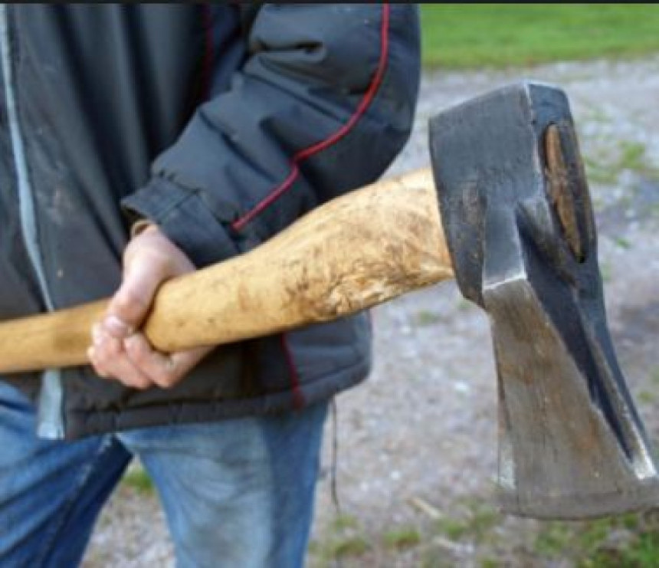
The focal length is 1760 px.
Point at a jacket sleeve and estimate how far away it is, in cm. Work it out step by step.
Position in the image: (288, 127)
Edges: (168, 235), (414, 12)
Span in pixels = √((414 - 168)² + (235 - 12)²) = 332 px
Actual span ≈ 29.4 cm
Depth = focal length · actual span / span in pixels = 1760 · 29.4 / 332 = 155.9 cm
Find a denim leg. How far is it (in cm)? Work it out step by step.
Position in the image: (237, 487)
Edges: (154, 481), (313, 492)
Span in pixels = √((313 - 154)² + (492 - 481)²) = 159 px
Actual span ≈ 15.2 cm
Depth = focal length · actual span / span in pixels = 1760 · 15.2 / 159 = 168.3 cm
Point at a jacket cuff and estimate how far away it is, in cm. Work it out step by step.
Position in the image: (182, 220)
Edges: (139, 189), (234, 255)
Span in pixels = √((234 - 139)² + (255 - 189)²) = 116 px
Actual span ≈ 10.2 cm
Depth = focal length · actual span / span in pixels = 1760 · 10.2 / 116 = 154.8 cm
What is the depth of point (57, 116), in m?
1.557
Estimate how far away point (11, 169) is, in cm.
156.6
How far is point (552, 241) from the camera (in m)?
1.261
